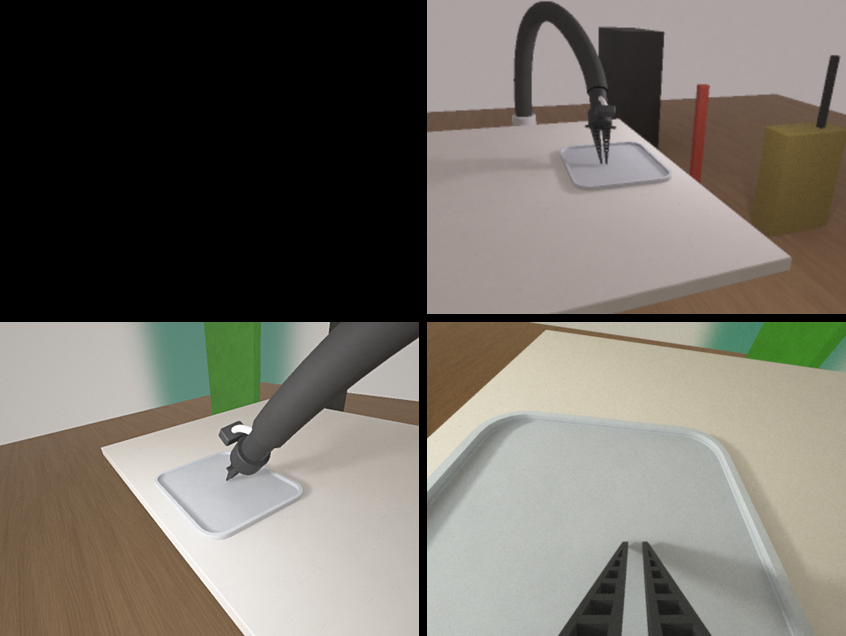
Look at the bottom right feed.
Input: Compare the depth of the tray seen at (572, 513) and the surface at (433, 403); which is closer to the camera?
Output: tray seen at (572, 513)
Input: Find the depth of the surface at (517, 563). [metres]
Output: 0.115
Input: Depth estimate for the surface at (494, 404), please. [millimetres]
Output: 221
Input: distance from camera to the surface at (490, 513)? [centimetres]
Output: 13.3
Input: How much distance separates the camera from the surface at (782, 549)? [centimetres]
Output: 14.8
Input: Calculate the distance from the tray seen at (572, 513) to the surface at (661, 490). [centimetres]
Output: 8.2
